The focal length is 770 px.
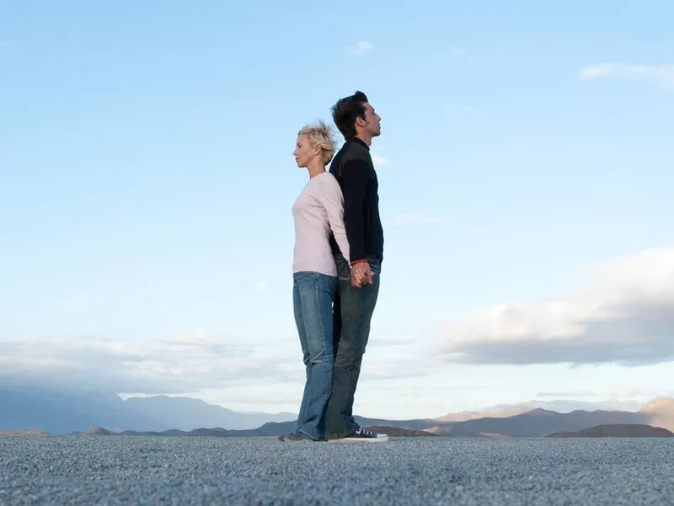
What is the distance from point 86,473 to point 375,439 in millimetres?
2523

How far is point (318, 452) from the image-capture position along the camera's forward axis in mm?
4355

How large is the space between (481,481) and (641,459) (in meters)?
1.71

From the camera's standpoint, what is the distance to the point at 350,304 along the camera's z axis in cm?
556

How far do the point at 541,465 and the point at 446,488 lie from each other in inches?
47.7

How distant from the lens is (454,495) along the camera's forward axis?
285 centimetres

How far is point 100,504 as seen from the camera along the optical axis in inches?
104

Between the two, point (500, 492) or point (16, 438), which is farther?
point (16, 438)

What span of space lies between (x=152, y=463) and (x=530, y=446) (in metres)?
2.78

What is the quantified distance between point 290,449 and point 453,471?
4.54 feet

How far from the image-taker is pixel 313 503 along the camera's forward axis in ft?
8.54

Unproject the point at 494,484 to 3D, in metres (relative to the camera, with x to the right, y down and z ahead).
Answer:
(0.65, 0.96, 3.22)

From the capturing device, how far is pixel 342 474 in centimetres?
329

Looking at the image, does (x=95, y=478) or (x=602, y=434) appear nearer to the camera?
(x=95, y=478)

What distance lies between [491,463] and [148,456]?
6.07ft

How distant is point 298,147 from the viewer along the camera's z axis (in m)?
6.04

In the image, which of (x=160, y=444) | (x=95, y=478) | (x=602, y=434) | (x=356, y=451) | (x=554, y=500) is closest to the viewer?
(x=554, y=500)

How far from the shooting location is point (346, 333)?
559 centimetres

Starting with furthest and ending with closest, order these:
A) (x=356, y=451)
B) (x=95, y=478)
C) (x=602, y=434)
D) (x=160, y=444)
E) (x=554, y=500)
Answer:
1. (x=602, y=434)
2. (x=160, y=444)
3. (x=356, y=451)
4. (x=95, y=478)
5. (x=554, y=500)

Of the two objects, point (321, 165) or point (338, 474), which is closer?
point (338, 474)

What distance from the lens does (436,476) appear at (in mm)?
3338

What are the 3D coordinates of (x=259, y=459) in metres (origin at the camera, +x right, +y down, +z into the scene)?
(-0.40, 1.06, 3.98)

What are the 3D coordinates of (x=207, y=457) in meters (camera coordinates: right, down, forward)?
(-0.69, 1.09, 4.11)
